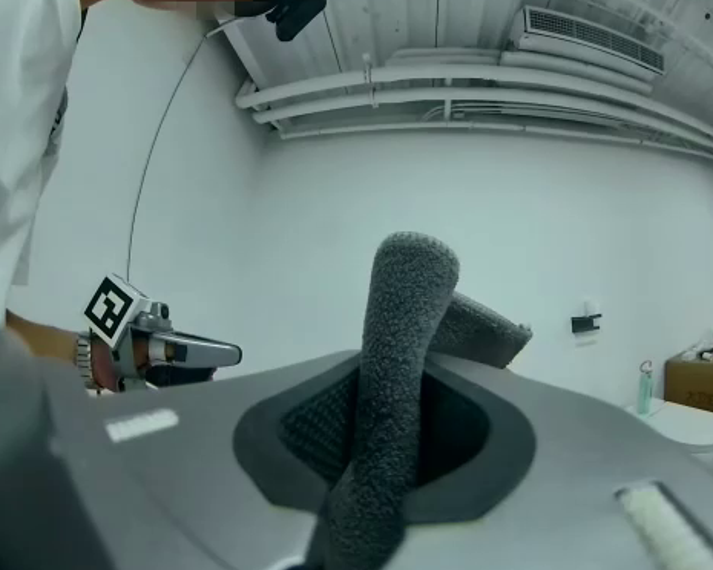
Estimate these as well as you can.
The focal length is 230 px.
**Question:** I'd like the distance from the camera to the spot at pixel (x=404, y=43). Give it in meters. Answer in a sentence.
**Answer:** The spot at pixel (x=404, y=43) appears at a camera distance of 1.02m.

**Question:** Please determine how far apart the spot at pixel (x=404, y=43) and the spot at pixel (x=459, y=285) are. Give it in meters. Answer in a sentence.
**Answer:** The spot at pixel (x=404, y=43) and the spot at pixel (x=459, y=285) are 1.67m apart.

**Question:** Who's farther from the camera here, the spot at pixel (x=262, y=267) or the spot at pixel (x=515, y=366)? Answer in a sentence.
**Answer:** In terms of distance to the camera, between the spot at pixel (x=262, y=267) and the spot at pixel (x=515, y=366) the larger belongs to the spot at pixel (x=262, y=267).

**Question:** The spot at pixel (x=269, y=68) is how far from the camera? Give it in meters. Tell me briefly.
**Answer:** The camera depth at the spot at pixel (x=269, y=68) is 1.22m.

